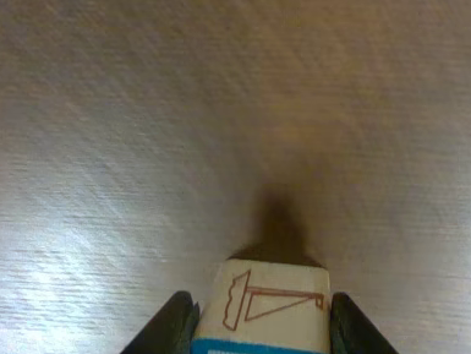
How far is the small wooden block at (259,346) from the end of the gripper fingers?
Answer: 1.4 centimeters
